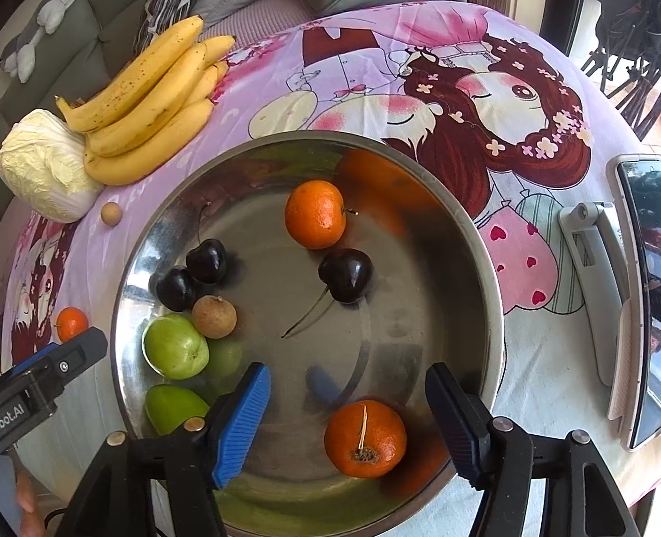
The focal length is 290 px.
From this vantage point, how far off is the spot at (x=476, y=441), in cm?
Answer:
approximately 6.1 centimeters
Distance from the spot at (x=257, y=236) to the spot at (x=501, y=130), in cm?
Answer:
approximately 18.2 centimeters
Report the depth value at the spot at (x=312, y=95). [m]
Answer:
approximately 0.213 meters
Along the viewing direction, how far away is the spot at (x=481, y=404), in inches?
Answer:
approximately 3.0 inches
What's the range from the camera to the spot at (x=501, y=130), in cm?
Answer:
approximately 15.7 centimeters
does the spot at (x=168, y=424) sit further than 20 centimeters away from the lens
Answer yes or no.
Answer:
no
